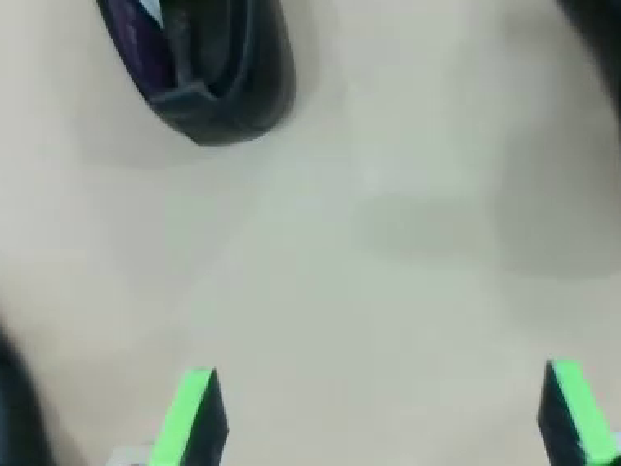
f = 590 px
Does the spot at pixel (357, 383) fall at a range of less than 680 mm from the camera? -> Yes.
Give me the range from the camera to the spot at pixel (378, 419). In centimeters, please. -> It's 35.0 cm away.
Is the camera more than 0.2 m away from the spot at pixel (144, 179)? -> Yes.
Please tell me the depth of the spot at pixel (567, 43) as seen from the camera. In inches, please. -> Roughly 11.5 in from the viewpoint.
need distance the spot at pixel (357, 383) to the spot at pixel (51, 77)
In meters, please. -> Roughly 0.272 m in a straight line.
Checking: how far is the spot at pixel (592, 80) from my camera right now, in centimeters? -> 29.3 cm.
